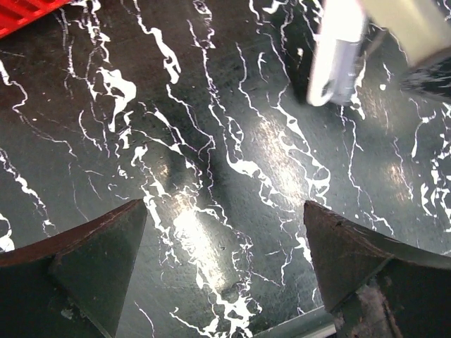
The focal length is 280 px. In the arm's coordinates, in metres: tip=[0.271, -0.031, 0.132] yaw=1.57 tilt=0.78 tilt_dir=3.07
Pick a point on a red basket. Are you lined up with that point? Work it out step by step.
Red basket: pixel (17, 13)
Going straight down, the gripper lands at: (216, 179)
Gap right in the image ≈ -0.159 m
Gap up in the image ≈ 0.138 m
Image right, in the arm's axes = (cos(yaw), sin(yaw)) = (cos(1.57), sin(1.57)) = (0.001, 1.000)
Image up, in the arm's axes = (-sin(yaw), cos(yaw)) = (-1.000, 0.001)
Move = gap right * image right + gap up * image up = -0.159 * (0.001, 1.000) + 0.138 * (-1.000, 0.001) = (-0.138, -0.159) m
Goal = tip + move = (0.271, -0.031) + (-0.138, -0.159) = (0.133, -0.190) m
Distance to move = sqrt((-0.138)^2 + (-0.159)^2) = 0.211 m
Lined up (within 0.02 m)? 0.211 >= 0.02, so no
